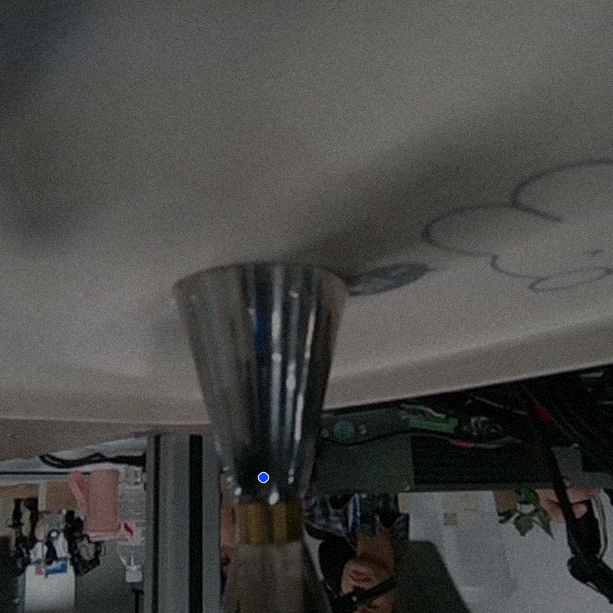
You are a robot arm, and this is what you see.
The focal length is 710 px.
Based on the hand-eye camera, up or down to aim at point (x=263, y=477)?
up
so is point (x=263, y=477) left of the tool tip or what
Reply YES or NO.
NO.
